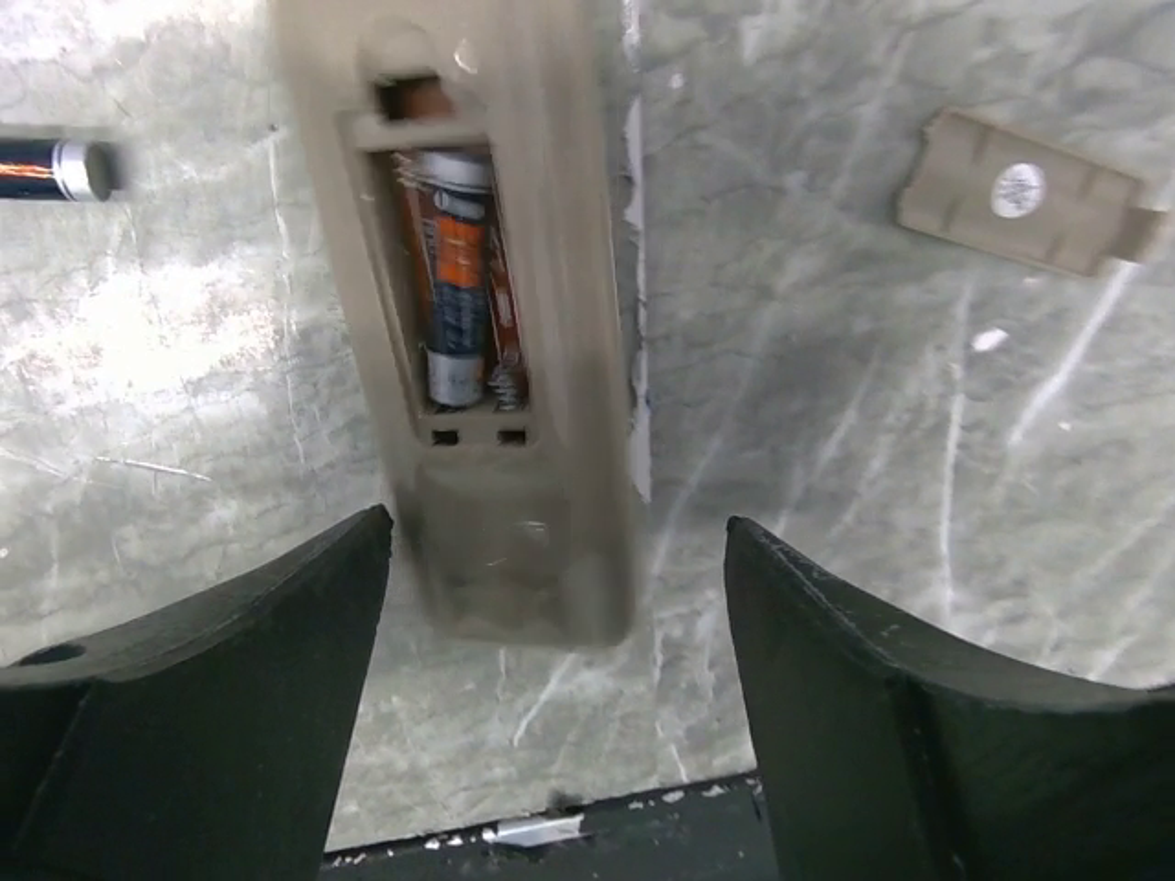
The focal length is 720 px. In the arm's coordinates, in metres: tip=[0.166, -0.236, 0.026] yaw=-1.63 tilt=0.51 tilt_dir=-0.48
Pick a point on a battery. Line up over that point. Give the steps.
Battery: pixel (43, 169)
Where the gripper would land: (556, 530)
Error right in the picture: about -0.080 m
Error up in the picture: about 0.071 m
Picture right, in the arm's axes = (cos(yaw), sin(yaw)) = (cos(-1.63), sin(-1.63)) = (-0.059, -0.998)
Picture up, in the arm's axes = (-sin(yaw), cos(yaw)) = (0.998, -0.059)
Move = error right * picture right + error up * picture up = -0.080 * (-0.059, -0.998) + 0.071 * (0.998, -0.059) = (0.076, 0.076) m
Goal = tip + move = (0.166, -0.236) + (0.076, 0.076) = (0.242, -0.160) m
Distance to move = sqrt(0.076^2 + 0.076^2) = 0.107 m
Lined up already (within 0.02 m)? 0.107 >= 0.02, so no
